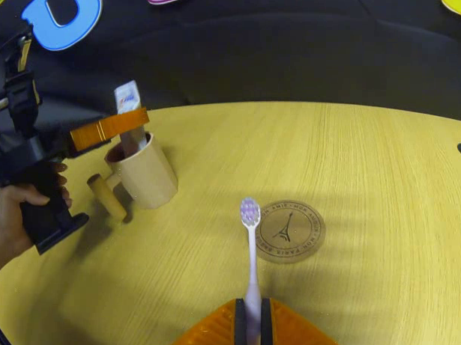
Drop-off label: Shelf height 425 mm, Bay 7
<question>Does the round brown coaster at (291, 230) fit in 3 centimetres of space side to side? Answer in JSON.</question>
<answer>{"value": false}</answer>
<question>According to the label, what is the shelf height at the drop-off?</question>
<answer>The shelf height on the label is 425 mm.</answer>
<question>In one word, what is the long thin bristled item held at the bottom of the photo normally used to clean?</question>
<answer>Teeth</answer>
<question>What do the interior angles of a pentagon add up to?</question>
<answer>540 degrees</answer>
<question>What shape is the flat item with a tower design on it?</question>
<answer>The flat item with the tower design is round.</answer>
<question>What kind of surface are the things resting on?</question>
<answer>A yellow wooden tabletop</answer>
